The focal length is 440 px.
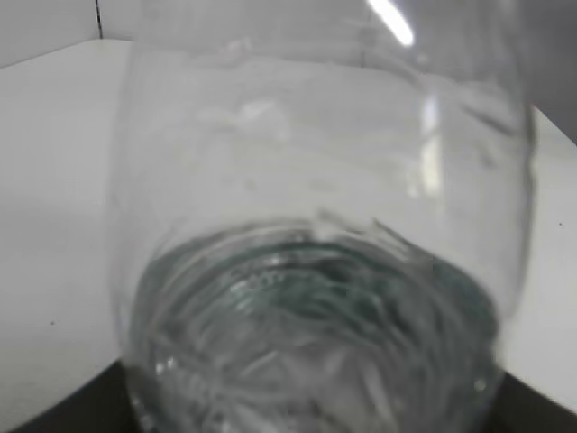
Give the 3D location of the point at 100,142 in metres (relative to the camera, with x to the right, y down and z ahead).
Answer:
(-0.136, -0.043, 0.324)

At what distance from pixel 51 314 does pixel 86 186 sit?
0.114 meters

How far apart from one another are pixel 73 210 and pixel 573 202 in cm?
30.4

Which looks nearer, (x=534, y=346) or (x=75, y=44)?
(x=534, y=346)

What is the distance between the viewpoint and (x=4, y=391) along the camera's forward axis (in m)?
0.138

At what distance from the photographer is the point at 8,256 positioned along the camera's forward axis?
19.8 cm

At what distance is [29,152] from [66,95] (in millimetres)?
135

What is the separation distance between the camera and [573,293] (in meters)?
0.209

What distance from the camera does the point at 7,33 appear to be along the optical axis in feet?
1.572

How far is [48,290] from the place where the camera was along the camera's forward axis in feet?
0.586

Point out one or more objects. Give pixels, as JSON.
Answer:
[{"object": "bottle", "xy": [315, 244]}]

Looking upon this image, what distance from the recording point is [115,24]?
2.077 ft

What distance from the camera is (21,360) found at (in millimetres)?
149

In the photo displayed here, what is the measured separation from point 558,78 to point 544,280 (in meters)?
0.427

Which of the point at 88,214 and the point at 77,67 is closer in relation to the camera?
the point at 88,214

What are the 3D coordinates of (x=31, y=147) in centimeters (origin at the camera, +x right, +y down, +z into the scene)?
(-17.8, -3.7, 31.0)

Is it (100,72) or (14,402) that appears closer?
(14,402)

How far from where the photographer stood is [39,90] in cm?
42.2
